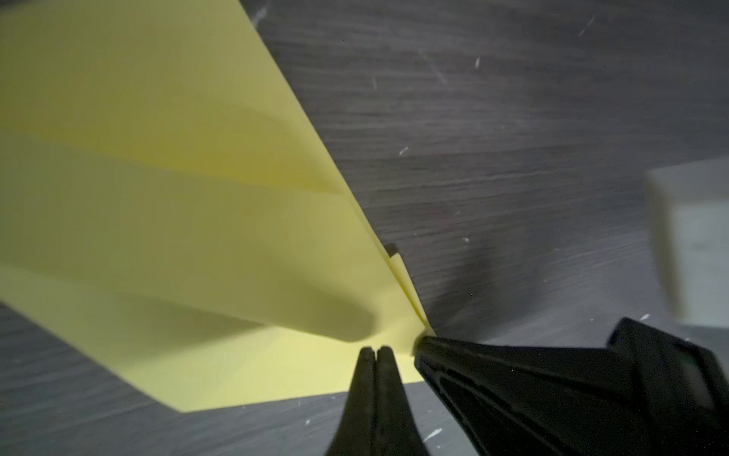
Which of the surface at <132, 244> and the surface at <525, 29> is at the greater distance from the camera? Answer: surface at <525, 29>
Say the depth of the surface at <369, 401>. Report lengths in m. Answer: 0.07
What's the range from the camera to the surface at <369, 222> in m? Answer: 0.10
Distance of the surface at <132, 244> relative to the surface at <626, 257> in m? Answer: 0.27
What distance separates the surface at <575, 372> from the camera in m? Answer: 0.09
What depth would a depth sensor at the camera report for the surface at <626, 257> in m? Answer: 0.18
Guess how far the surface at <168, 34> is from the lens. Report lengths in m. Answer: 0.07
